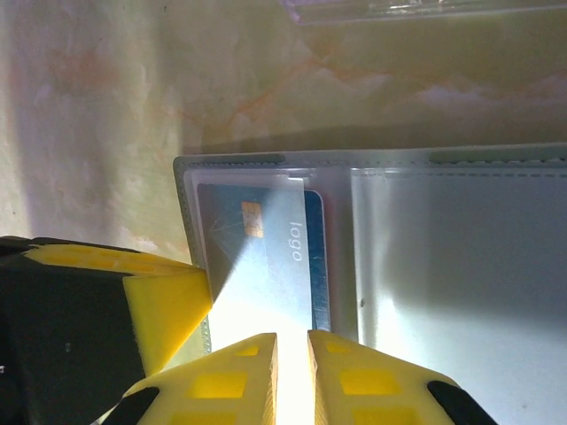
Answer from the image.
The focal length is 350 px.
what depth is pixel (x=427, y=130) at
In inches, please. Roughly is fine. 3
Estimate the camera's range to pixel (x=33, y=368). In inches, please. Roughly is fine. 4
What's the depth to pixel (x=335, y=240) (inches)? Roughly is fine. 4
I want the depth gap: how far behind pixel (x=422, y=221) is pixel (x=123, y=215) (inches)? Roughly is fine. 4
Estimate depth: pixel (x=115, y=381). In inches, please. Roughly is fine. 4
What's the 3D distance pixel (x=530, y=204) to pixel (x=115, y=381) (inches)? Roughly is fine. 5
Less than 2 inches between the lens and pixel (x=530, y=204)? No
